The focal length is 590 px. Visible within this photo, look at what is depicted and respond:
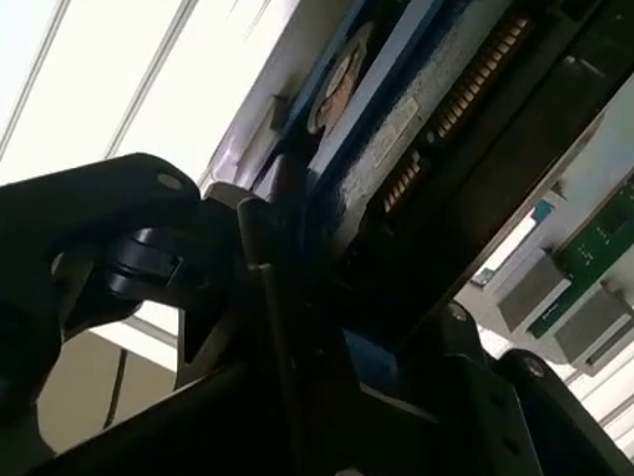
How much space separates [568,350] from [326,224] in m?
0.197

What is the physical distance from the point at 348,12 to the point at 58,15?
11.0cm

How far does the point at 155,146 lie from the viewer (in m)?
0.244

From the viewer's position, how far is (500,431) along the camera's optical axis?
0.280 ft

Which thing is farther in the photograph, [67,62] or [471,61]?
[67,62]

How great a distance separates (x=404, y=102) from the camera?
11.4 centimetres

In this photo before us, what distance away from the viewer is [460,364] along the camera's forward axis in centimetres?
9.8

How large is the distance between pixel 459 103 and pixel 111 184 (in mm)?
61

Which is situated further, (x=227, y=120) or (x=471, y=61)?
(x=227, y=120)

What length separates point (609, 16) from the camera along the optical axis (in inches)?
3.31

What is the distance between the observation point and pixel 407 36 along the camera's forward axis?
0.401 feet

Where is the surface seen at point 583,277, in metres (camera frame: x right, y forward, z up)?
(0.113, 0.247, -0.017)

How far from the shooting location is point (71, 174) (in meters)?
0.099

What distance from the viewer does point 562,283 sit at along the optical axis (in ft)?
0.809

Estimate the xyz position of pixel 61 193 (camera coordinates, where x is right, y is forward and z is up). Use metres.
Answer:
(-0.040, 0.091, 0.007)

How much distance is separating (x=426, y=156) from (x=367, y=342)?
1.43 inches

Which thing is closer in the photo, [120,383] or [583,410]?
[583,410]
